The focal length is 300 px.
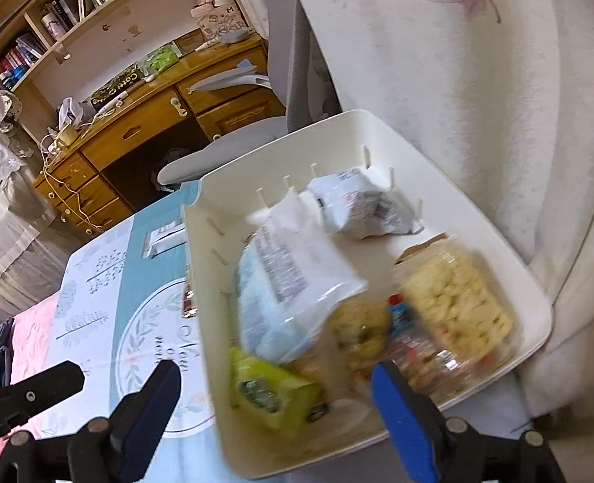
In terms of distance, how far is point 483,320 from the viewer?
0.573 feet

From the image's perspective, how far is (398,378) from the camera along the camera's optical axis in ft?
0.302

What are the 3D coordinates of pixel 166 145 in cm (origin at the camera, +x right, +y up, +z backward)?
(-74.7, 58.5, -157.9)

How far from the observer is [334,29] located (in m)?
0.332

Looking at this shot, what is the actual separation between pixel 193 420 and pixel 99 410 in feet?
0.540

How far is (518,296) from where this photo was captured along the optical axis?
18.0 cm

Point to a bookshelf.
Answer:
[45, 19]

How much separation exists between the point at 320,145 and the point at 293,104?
0.804 ft

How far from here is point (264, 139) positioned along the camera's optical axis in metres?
0.517

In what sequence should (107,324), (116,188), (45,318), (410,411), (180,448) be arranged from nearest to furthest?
(410,411) < (180,448) < (107,324) < (45,318) < (116,188)

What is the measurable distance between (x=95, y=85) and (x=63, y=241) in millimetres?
881

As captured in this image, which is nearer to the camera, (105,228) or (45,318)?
(45,318)

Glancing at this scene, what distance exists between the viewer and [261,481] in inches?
7.93

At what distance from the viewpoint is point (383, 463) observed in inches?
7.42

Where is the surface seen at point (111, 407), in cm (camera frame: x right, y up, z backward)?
(-23.8, -20.6, -28.5)

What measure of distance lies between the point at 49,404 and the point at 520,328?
1.044 feet

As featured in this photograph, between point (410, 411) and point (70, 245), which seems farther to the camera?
point (70, 245)

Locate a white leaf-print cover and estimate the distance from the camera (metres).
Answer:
[495, 92], 0.156 metres

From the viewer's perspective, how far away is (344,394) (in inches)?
7.02
